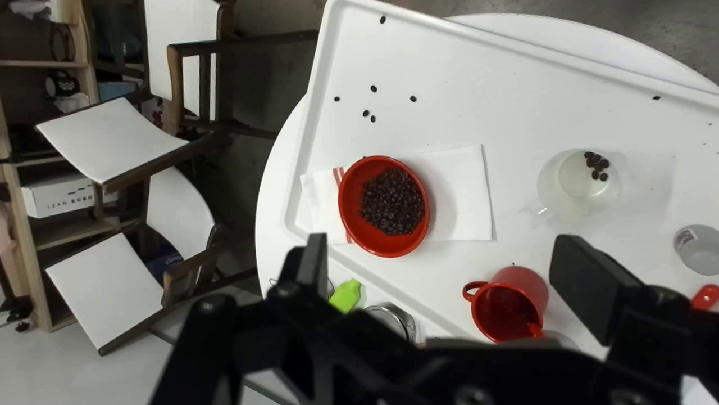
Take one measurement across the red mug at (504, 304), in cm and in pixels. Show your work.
Physical span ≈ 10.3 cm
Edges: (471, 308), (548, 299)
Apparent span = √((548 − 471)² + (308 − 299)²) = 78 px
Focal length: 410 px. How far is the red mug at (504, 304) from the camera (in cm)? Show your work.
Depth = focal length × physical span ÷ apparent span = 410 × 10.3 ÷ 78 = 54.1 cm
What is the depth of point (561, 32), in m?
0.512
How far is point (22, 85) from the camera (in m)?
1.691
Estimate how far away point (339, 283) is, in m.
0.801
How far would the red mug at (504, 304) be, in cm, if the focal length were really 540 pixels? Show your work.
Depth = focal length × physical span ÷ apparent span = 540 × 10.3 ÷ 78 = 71.3 cm
